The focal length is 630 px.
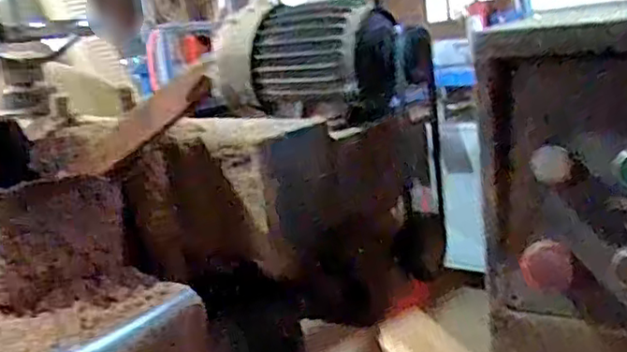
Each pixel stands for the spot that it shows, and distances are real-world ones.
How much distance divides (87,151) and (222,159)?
146 millimetres

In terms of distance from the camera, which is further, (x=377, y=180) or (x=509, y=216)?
(x=377, y=180)

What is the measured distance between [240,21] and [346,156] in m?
0.265

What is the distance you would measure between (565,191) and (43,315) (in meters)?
0.441

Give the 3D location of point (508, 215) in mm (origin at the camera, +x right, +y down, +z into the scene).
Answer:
(154, 31, 499)

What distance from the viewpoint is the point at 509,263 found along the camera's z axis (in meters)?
0.507

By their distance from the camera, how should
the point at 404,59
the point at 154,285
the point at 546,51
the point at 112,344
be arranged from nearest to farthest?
1. the point at 546,51
2. the point at 112,344
3. the point at 154,285
4. the point at 404,59

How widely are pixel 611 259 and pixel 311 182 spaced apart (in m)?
0.420

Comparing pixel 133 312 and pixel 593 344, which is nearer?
pixel 593 344

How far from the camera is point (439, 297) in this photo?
0.901 meters

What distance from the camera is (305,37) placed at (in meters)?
0.858

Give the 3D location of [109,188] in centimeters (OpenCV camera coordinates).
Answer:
(-19.7, 1.2, 60.9)

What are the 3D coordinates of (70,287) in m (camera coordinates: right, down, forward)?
(-0.219, 0.101, 0.567)

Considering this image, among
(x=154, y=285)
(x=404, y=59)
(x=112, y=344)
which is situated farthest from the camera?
(x=404, y=59)

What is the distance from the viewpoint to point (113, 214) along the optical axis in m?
0.611

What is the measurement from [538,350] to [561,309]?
43 mm

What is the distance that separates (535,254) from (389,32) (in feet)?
1.451

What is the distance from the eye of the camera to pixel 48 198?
0.573m

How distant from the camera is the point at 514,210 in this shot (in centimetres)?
49.6

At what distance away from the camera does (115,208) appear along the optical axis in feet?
2.009

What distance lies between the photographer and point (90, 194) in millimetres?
598

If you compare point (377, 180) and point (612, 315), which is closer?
point (612, 315)

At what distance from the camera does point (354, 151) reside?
822mm
